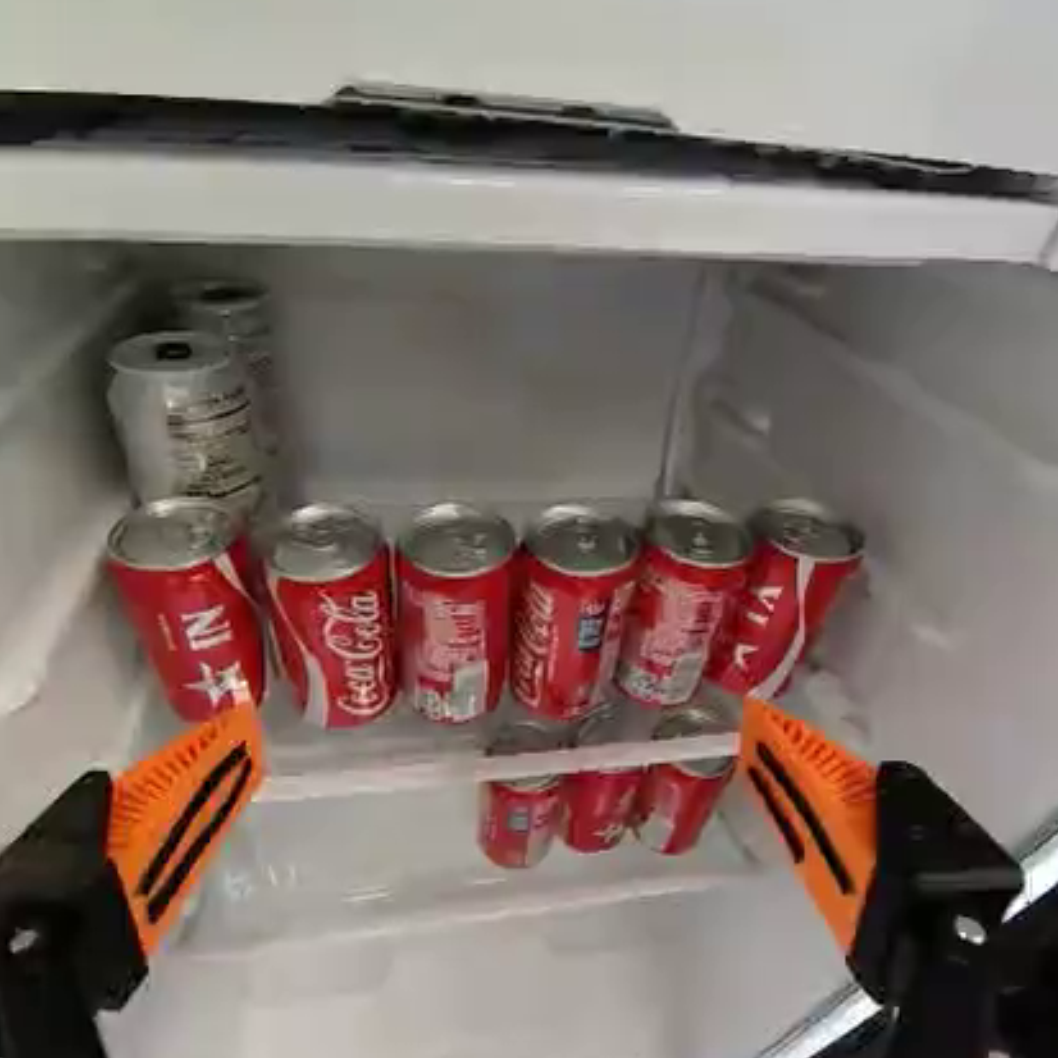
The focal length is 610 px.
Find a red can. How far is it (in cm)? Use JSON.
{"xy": [178, 554], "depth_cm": 25.3}
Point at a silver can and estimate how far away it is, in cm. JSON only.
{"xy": [178, 395], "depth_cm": 27.0}
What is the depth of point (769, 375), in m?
0.392
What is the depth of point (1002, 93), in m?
0.153
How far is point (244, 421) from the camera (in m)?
0.300
